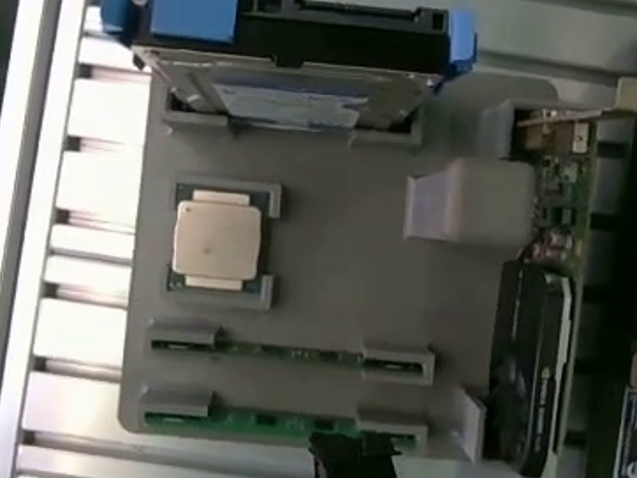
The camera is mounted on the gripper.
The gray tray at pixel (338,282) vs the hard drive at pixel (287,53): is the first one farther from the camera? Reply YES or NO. YES
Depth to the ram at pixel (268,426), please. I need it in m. 0.35
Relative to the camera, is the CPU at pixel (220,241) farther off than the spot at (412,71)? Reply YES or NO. YES
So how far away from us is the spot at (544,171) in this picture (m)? 0.33
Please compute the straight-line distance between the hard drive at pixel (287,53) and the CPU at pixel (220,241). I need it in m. 0.15
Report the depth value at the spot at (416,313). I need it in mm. 370
